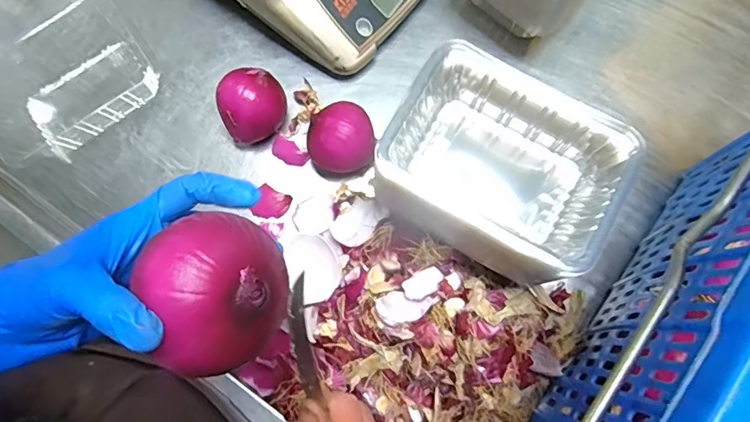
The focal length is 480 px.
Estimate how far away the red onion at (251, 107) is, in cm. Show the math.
Opposite edges: (250, 67), (250, 146)
Real size ≈ 8.1 cm
Size in the image = 146 - 67 = 79 px
Depth = focal length · real size / size in the image = 480 · 8.1 / 79 = 49.2 cm
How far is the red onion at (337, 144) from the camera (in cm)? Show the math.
Opposite edges: (340, 101), (340, 178)
Real size ≈ 7.8 cm
Size in the image = 178 - 101 = 77 px
Depth = focal length · real size / size in the image = 480 · 7.8 / 77 = 48.6 cm
